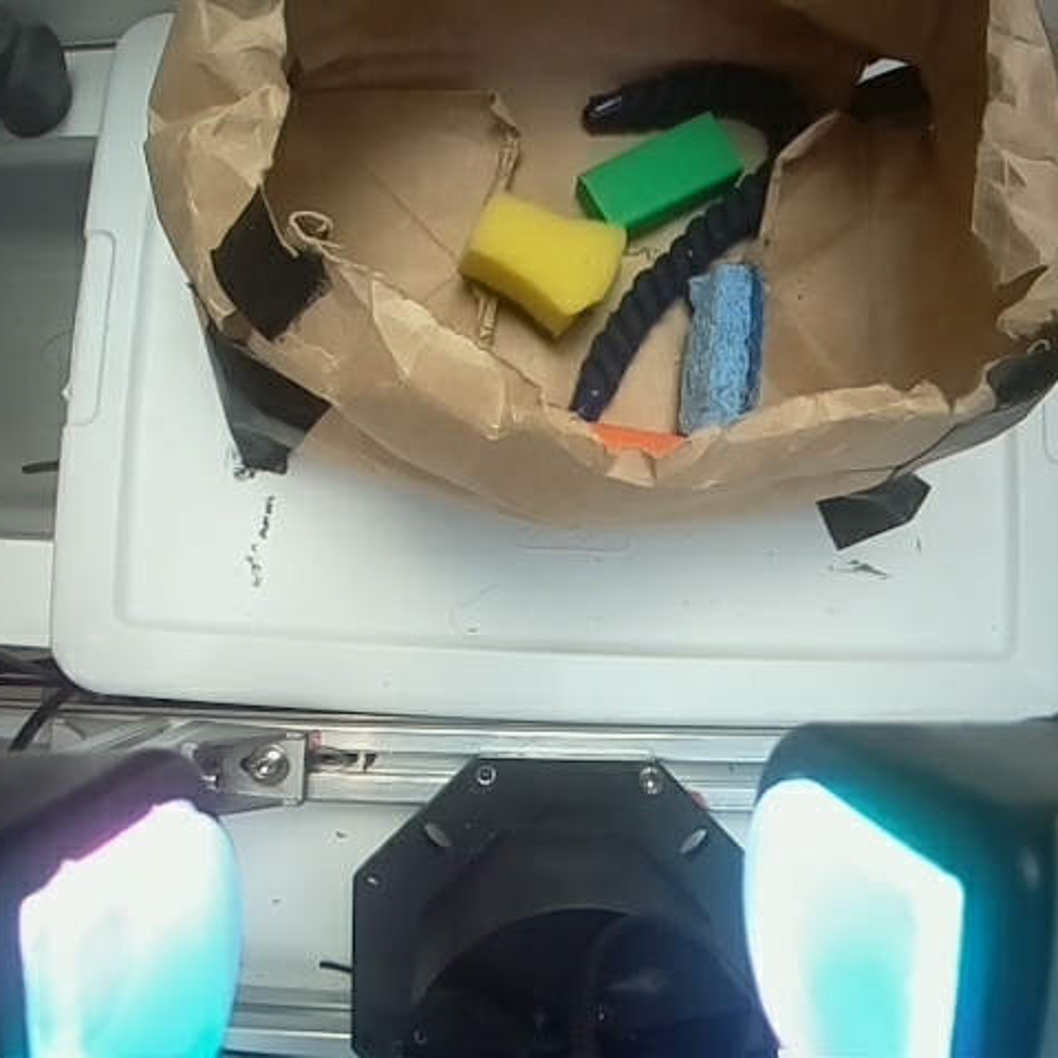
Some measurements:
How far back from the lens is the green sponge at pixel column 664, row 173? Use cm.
28.4 cm.

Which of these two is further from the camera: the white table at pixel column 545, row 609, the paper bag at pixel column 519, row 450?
The white table.

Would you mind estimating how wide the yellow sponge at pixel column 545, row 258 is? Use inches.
1.4 in.

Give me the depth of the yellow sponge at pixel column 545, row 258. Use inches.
10.2 in.

